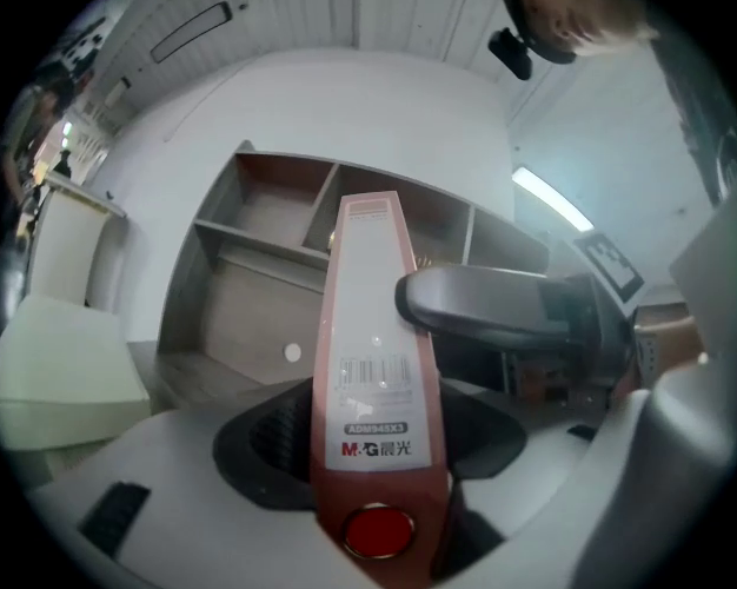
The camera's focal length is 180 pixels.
In this photo, does point (486,297) lie less than 10 cm from the point the shot was taken from? Answer yes or no. yes
In this photo, does point (241,174) lie less than 30 cm from the point the shot was taken from? Answer yes or no. no
In this photo, does point (442,183) lie less than 34 cm from the point the shot was taken from? Answer yes or no. no
In this photo, does point (319,213) lie less than 20 cm from the point the shot was taken from? Answer yes or no. no
In this photo, does point (476,335) lie less than 13 cm from the point the shot was taken from? Answer yes or no. yes
In this photo, does point (425,302) lie less than 10 cm from the point the shot was taken from? Answer yes or no. yes
what is distance of point (323,279) to the camera
I need it in centimetres. 41.7
